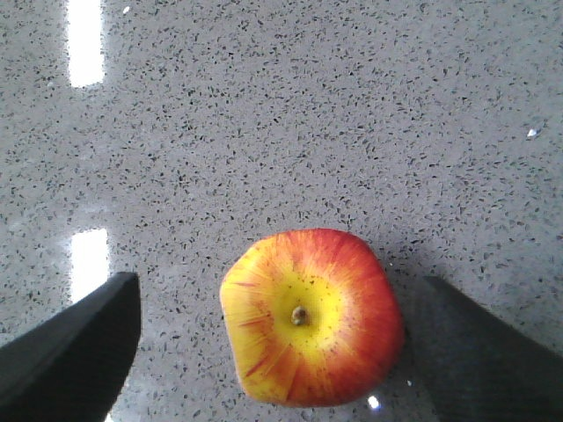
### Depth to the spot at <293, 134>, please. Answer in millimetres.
242

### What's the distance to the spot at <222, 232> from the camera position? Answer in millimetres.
229

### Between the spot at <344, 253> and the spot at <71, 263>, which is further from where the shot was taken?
spot at <71, 263>

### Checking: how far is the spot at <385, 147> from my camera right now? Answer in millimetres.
234

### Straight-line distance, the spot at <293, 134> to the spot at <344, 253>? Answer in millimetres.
104

